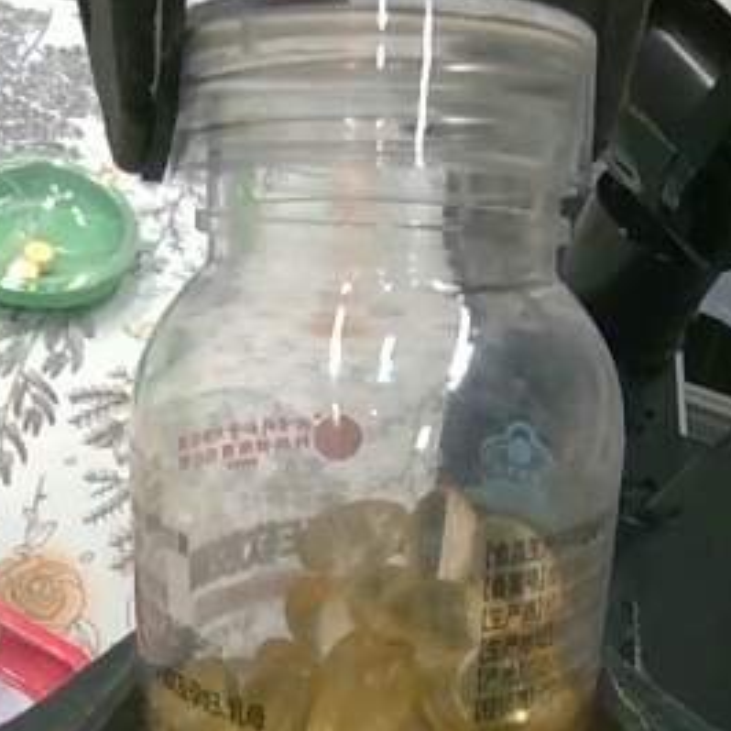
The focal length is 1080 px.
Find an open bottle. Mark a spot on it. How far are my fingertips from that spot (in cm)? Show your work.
Where the fingertips would meet: pixel (367, 654), depth ≈ 14.9 cm
Open bottle: pixel (372, 405), depth ≈ 8.9 cm
Ahead = object depth − fingertip depth = 8.9 − 14.9 = -6.0 cm
Right of the fingertips ≈ 0.1 cm
Down from the fingertips ≈ -2.8 cm
Distance = √(ahead² + right² + down²) = √((-6.0)² + 0.1² + (-2.8)²) = 6.6 cm
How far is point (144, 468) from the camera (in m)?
0.10
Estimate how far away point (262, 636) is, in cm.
9.6
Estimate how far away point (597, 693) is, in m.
0.12
